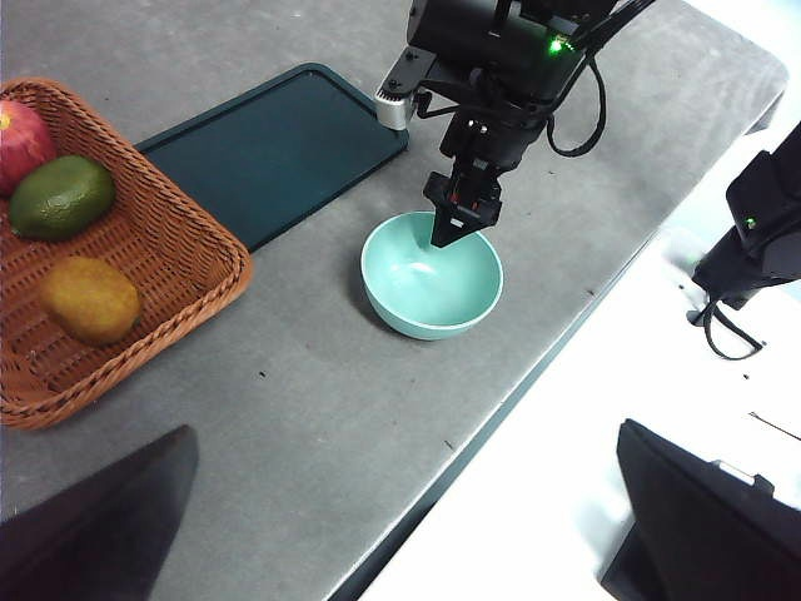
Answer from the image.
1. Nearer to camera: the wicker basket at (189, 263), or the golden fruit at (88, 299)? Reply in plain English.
Looking at the wicker basket at (189, 263) and the golden fruit at (88, 299), the camera sits closer to the golden fruit.
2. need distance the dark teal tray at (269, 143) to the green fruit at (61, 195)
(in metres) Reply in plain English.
The 3D distance between the dark teal tray at (269, 143) and the green fruit at (61, 195) comes to 0.204 m.
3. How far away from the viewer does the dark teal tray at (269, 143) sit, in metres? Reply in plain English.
The dark teal tray at (269, 143) appears at a camera distance of 0.581 m.
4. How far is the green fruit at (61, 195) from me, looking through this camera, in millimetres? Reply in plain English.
Seen from the camera, the green fruit at (61, 195) lies at a depth of 441 mm.
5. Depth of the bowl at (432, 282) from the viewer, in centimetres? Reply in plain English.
Along the camera's viewing axis, the bowl at (432, 282) is 51.8 cm out.
